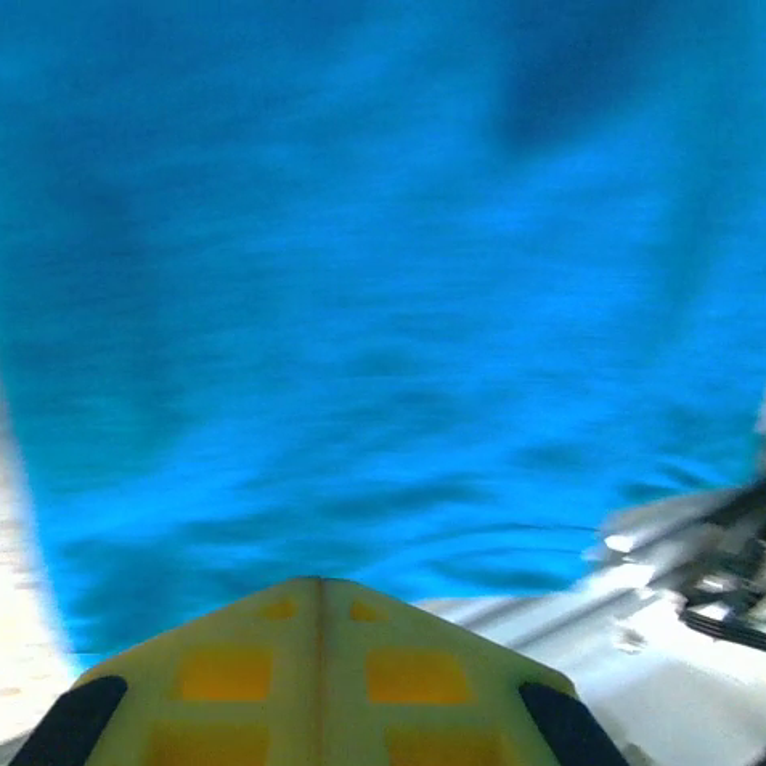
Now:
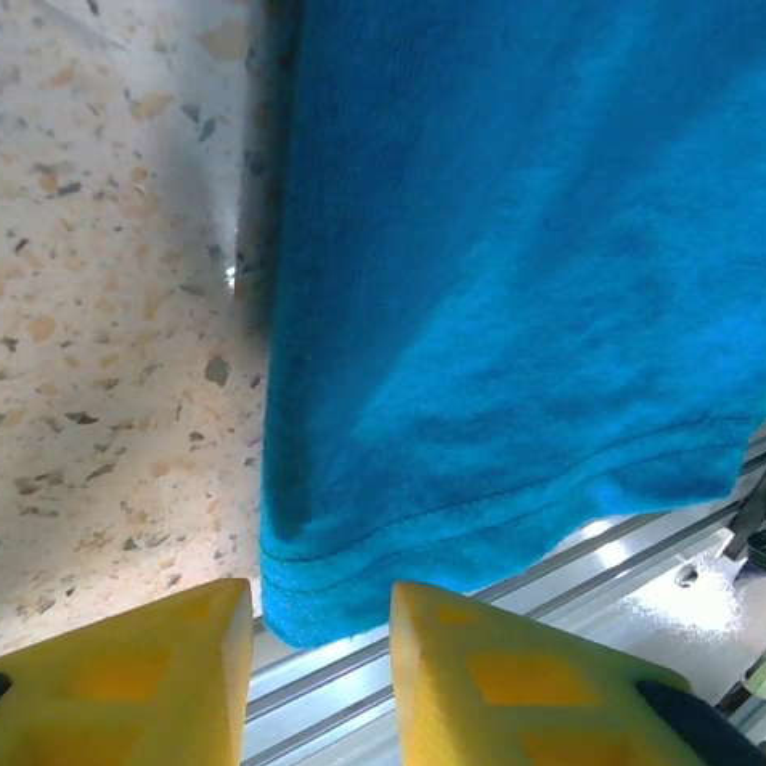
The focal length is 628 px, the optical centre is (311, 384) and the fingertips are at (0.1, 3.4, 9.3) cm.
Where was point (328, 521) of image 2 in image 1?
[109, 616]
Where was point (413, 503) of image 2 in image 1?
[195, 595]
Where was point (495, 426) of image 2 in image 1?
[271, 527]
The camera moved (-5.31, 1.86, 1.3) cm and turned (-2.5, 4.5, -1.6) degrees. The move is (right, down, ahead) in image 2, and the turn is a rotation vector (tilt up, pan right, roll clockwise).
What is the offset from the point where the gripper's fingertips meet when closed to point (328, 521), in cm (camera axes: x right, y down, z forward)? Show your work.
In image 1: (109, 616)
Lens distortion: small
Corrected for the turn = (109, 616) rotated by (2.5, -4.5, 1.6) degrees = (50, 585)
Parallax in x = 50 - 328 = -278 px
Pixels from centre = 50 - 311 = -261 px
Depth = (focal length * move right - pixels from centre * move ahead) / parallax = (628 * (-5.31) - (-261) * 1.3) / (-278) = (-3334.68 - (-339.3)) / (-278) = -2995.38 / (-278) = 10.8 cm
Right of the camera = (x - centre x) * depth / focal length = (328 - 311) * 10.8 / 628 = 0.3 cm
Down from the camera = (y - centre y) * depth / focal length = (521 - 384) * 10.8 / 628 = 2.4 cm
From the fingertips = (right, down, depth) - fingertips = (0.3, 2.4, 10.8) - (0.1, 3.4, 9.3) = (0.2, -1.0, 1.5) cm
If I closed now, would that point be between the fingertips? no
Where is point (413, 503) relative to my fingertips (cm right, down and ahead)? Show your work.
In image 1: (195, 595)
Lens distortion: small
Corrected for the turn = (195, 595) rotated by (2.5, -4.5, 1.6) degrees = (140, 564)
Parallax in x = 140 - 413 = -273 px
Pixels from centre = 140 - 311 = -171 px
Depth = (focal length * move right - pixels from centre * move ahead) / parallax = (628 * (-5.31) - (-171) * 1.3) / (-273) = (-3334.68 - (-222.3)) / (-273) = -3112.38 / (-273) = 11.4 cm
Right of the camera = (x - centre x) * depth / focal length = (413 - 311) * 11.4 / 628 = 1.9 cm
Down from the camera = (y - centre y) * depth / focal length = (503 - 384) * 11.4 / 628 = 2.2 cm
From the fingertips = (right, down, depth) - fingertips = (1.9, 2.2, 11.4) - (0.1, 3.4, 9.3) = (1.8, -1.2, 2.1) cm
If I closed now, would that point be between the fingertips? no
